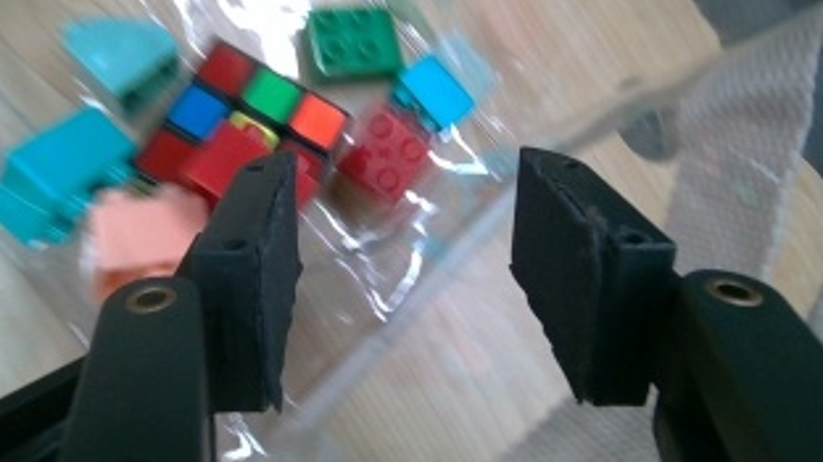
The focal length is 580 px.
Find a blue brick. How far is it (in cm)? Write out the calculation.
Pixel: (199, 109)
Edges: (183, 130), (211, 95)
Size in pixels = sqrt((211 - 183)^2 + (130 - 95)^2) = 45 px
Physical size ≈ 1.5 cm
Distance from the camera = focal length * physical size / size in pixels = 580 * 1.5 / 45 = 19.3 cm
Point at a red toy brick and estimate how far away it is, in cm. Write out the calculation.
Pixel: (383, 162)
Edges: (368, 188), (410, 121)
Size in pixels = sqrt((410 - 368)^2 + (188 - 121)^2) = 79 px
Physical size ≈ 3.0 cm
Distance from the camera = focal length * physical size / size in pixels = 580 * 3.0 / 79 = 22.0 cm
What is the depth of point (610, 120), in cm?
31.0
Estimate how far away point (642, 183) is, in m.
0.304
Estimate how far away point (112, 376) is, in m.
0.056
